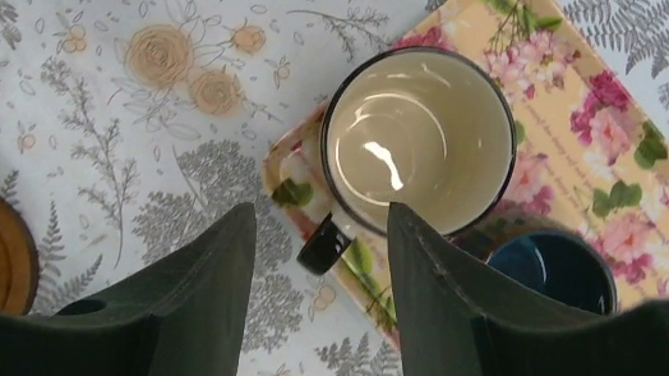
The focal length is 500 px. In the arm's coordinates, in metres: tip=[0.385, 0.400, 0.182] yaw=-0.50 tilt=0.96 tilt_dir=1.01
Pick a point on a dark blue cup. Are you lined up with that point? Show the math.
Dark blue cup: pixel (553, 264)
Spot straight below the gripper: (305, 201)
Offset right in the image ~ 0.143 m
Offset up in the image ~ -0.036 m
Image right, in the arm's axes = (cos(yaw), sin(yaw)) = (cos(-0.50), sin(-0.50)) = (0.878, -0.479)
Image up, in the arm's axes = (-sin(yaw), cos(yaw)) = (0.479, 0.878)
Move = offset right * image right + offset up * image up = 0.143 * (0.878, -0.479) + (-0.036) * (0.479, 0.878) = (0.108, -0.100) m
New position = tip + move = (0.385, 0.400) + (0.108, -0.100) = (0.493, 0.300) m
Length of the move = sqrt(0.108**2 + (-0.100)**2) = 0.147 m
Lined up (within 0.02 m)? 0.147 >= 0.02, so no
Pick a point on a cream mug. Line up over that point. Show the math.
Cream mug: pixel (418, 133)
Spot straight below the gripper: (305, 201)
Offset right in the image ~ 0.069 m
Offset up in the image ~ 0.042 m
Image right, in the arm's axes = (cos(yaw), sin(yaw)) = (cos(-0.50), sin(-0.50)) = (0.878, -0.479)
Image up, in the arm's axes = (-sin(yaw), cos(yaw)) = (0.479, 0.878)
Move = offset right * image right + offset up * image up = 0.069 * (0.878, -0.479) + 0.042 * (0.479, 0.878) = (0.081, 0.004) m
New position = tip + move = (0.385, 0.400) + (0.081, 0.004) = (0.466, 0.404) m
Length of the move = sqrt(0.081**2 + 0.004**2) = 0.081 m
Already lined up (within 0.02 m)? 0.081 >= 0.02, so no
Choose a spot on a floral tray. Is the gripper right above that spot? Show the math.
Floral tray: pixel (599, 172)
Spot straight below the gripper: (305, 201)
Offset right in the image ~ 0.190 m
Offset up in the image ~ 0.018 m
Image right, in the arm's axes = (cos(yaw), sin(yaw)) = (cos(-0.50), sin(-0.50)) = (0.878, -0.479)
Image up, in the arm's axes = (-sin(yaw), cos(yaw)) = (0.479, 0.878)
Move = offset right * image right + offset up * image up = 0.190 * (0.878, -0.479) + 0.018 * (0.479, 0.878) = (0.175, -0.075) m
New position = tip + move = (0.385, 0.400) + (0.175, -0.075) = (0.560, 0.325) m
Length of the move = sqrt(0.175**2 + (-0.075)**2) = 0.190 m
Lined up (within 0.02 m)? 0.190 >= 0.02, so no
